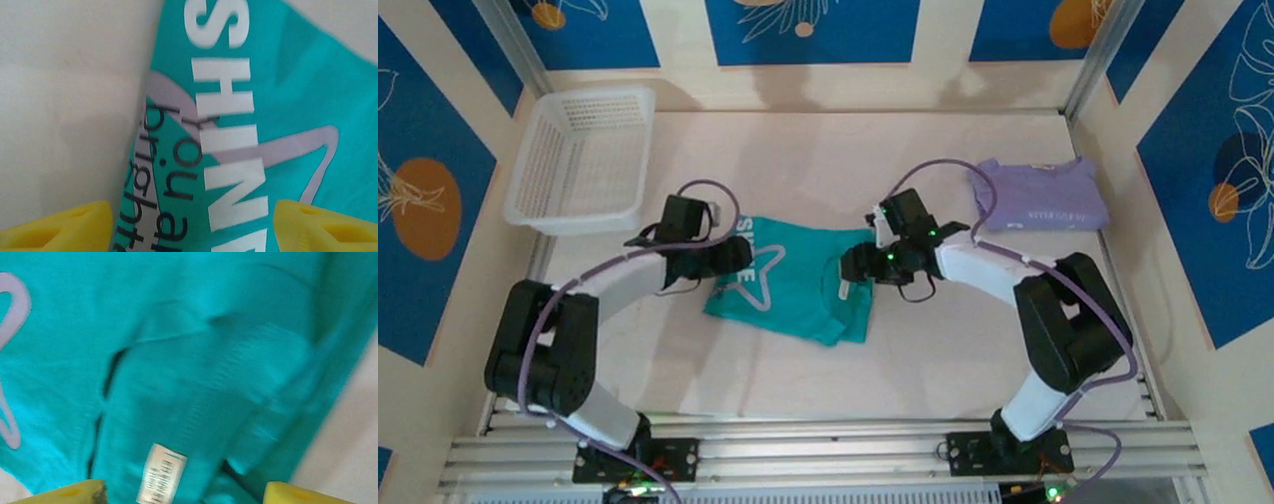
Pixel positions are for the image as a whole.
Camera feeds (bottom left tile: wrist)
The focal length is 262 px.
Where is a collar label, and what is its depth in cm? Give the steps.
Location: (161, 479)
Edges: (143, 476), (177, 487)
Apparent span = sqrt((177 - 143)**2 + (487 - 476)**2) = 36 px
Physical span ~ 1.8 cm
Depth = focal length * physical span / apparent span = 262 * 1.8 / 36 = 13.1 cm
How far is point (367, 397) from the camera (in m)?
0.10
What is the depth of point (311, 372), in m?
0.10
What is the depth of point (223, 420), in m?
0.12
